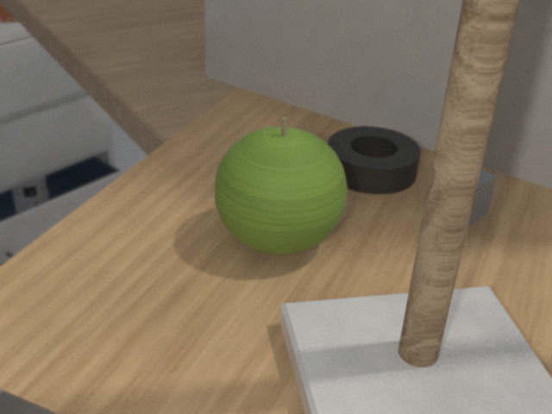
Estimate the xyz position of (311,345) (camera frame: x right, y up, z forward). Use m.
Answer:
(0.016, -0.062, 0.318)

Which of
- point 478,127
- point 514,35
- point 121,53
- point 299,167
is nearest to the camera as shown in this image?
point 478,127

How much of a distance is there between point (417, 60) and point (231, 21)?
16.5cm

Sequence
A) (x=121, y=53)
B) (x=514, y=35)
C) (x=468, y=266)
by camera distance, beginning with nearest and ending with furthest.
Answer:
(x=468, y=266), (x=514, y=35), (x=121, y=53)

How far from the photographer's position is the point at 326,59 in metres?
0.539

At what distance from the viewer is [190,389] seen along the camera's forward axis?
12.29 inches

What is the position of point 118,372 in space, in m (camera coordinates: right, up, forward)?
(-0.071, -0.075, 0.319)

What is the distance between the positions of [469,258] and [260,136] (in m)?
0.140

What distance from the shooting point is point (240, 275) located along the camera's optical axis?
383mm

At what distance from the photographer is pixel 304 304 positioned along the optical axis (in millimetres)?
342

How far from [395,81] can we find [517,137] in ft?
0.311

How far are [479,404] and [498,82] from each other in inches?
5.31

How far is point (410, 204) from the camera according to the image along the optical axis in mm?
452

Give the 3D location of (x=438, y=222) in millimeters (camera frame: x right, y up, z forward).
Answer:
(62, -6, 270)

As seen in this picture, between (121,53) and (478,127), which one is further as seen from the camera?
(121,53)

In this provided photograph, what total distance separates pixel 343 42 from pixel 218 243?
0.202 meters

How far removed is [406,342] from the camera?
30.6cm

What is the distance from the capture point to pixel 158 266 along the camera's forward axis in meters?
0.387

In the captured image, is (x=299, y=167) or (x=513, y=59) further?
(x=513, y=59)

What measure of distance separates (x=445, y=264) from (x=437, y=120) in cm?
24.7

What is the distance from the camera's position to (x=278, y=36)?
21.87 inches

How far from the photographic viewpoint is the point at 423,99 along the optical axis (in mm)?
505

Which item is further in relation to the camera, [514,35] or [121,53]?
[121,53]
